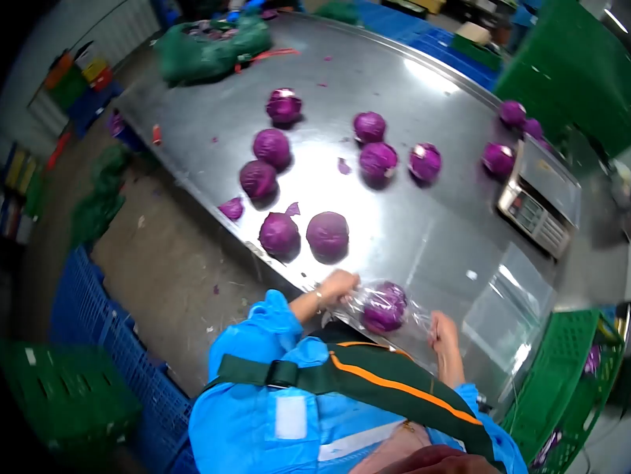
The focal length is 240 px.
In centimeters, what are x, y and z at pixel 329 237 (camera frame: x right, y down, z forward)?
(3.1, 0.2, 54.5)

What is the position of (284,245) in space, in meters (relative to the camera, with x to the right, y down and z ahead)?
(-0.074, 0.021, 0.584)

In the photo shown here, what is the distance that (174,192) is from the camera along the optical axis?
1771mm

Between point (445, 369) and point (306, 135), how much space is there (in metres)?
0.765

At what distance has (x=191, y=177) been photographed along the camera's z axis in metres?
0.749

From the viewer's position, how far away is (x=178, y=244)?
5.321 ft

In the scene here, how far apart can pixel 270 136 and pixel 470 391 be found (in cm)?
77.9

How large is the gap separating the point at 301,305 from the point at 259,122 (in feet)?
2.189

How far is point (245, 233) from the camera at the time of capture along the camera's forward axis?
656mm

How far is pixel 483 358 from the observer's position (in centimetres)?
51.7

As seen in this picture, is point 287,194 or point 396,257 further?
point 287,194

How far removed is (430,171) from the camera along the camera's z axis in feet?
1.984

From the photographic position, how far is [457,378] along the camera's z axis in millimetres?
366

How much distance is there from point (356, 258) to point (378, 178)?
24.8 centimetres

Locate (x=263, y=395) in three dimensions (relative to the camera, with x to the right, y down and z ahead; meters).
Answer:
(-0.052, 0.145, 0.186)

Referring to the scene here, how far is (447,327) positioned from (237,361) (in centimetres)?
43.9

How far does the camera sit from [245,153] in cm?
75.6

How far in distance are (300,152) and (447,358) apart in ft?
2.294

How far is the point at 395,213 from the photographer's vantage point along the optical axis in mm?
677
